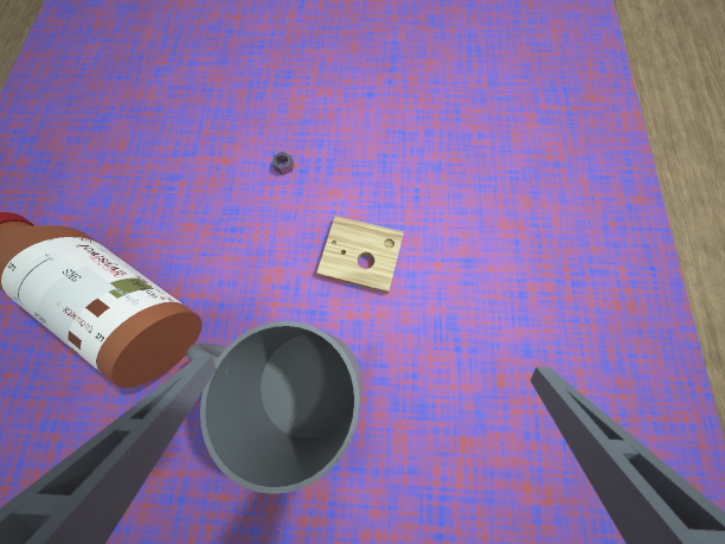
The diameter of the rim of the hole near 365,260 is 0.017 m.
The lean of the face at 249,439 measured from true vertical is 0 degrees.
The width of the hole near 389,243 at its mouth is 0.010 m.
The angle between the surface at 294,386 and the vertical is 90 degrees.
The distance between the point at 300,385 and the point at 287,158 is 0.230 m.
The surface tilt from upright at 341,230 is 90 degrees.
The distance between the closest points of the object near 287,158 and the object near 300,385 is 0.170 m.
